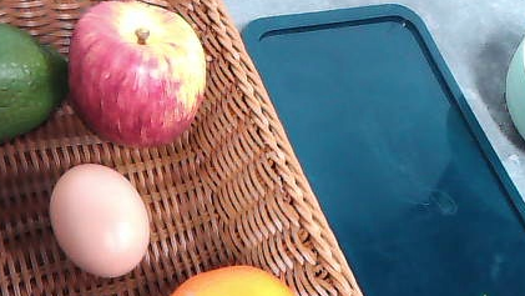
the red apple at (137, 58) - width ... 7 cm
